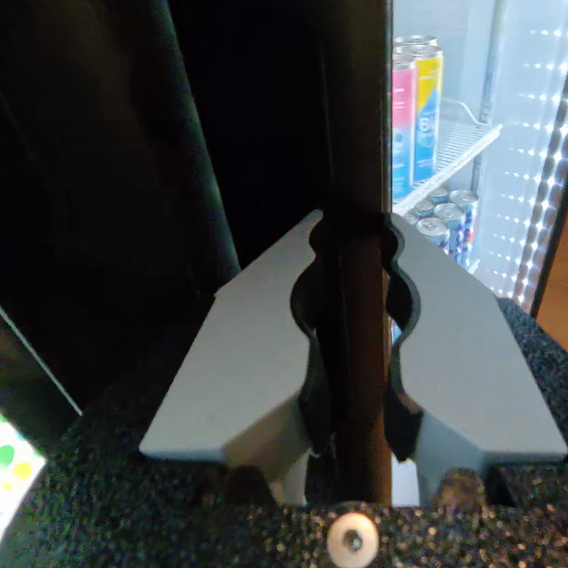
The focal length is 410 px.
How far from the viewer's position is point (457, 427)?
0.212ft

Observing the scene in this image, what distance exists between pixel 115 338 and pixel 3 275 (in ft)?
0.095

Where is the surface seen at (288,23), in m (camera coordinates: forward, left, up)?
(0.092, -0.002, 0.060)

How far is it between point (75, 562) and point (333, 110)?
0.097 metres

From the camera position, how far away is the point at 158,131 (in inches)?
4.05

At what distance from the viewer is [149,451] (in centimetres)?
7.1

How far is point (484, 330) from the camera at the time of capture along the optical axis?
8.1 cm

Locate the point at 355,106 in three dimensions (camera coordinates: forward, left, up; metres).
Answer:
(0.101, -0.019, 0.046)

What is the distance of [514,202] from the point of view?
0.691 metres

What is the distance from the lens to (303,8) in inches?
3.50

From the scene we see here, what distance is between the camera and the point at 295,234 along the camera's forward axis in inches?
4.60

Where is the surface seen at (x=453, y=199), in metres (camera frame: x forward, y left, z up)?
(0.710, -0.316, 0.160)

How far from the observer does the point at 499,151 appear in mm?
660

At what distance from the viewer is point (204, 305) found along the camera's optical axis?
0.097 m

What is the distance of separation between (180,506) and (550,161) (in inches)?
29.56
